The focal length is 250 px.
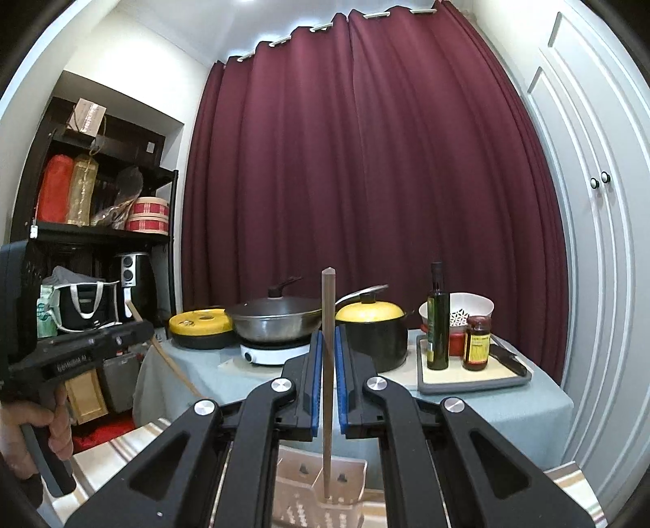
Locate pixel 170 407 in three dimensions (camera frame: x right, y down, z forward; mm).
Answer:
(-530, 446, 620)

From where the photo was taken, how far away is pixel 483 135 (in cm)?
76.2

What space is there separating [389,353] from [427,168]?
732 millimetres

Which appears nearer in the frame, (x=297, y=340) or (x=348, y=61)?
(x=297, y=340)

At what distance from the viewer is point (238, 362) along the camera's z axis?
707 millimetres

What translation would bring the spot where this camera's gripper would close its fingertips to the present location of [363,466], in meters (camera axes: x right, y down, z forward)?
(0.044, 0.212, 0.122)

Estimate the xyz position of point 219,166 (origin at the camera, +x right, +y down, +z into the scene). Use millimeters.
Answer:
(-587, -576, 1157)

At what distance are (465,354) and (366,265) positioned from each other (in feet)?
1.909

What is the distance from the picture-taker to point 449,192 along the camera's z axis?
0.868 meters

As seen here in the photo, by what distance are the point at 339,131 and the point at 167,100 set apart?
1.039 m

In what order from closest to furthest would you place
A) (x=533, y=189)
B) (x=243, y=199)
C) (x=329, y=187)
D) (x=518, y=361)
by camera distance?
(x=518, y=361)
(x=533, y=189)
(x=329, y=187)
(x=243, y=199)

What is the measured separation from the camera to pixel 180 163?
3.696 ft

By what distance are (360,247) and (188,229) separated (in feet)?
2.926

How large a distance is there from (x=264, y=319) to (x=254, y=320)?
3.3 cm

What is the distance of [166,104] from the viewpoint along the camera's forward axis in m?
0.948

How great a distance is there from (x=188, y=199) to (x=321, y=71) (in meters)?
0.998

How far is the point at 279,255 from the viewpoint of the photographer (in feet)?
3.711

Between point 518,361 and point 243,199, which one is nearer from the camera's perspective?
point 518,361

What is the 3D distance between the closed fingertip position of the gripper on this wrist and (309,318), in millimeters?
563

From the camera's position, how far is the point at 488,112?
692 mm

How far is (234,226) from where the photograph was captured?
1186mm

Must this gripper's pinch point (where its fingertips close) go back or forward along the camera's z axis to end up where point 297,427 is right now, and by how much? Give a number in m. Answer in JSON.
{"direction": "back", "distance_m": 0.067}

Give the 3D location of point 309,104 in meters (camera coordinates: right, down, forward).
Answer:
(-0.092, -0.817, 1.002)

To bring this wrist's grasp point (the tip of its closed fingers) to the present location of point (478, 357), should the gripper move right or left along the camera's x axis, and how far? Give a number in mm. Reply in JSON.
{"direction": "right", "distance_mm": 354}

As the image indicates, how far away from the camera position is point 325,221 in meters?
1.044

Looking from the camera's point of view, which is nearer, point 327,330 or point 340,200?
point 327,330

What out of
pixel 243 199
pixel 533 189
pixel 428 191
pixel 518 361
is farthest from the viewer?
pixel 243 199
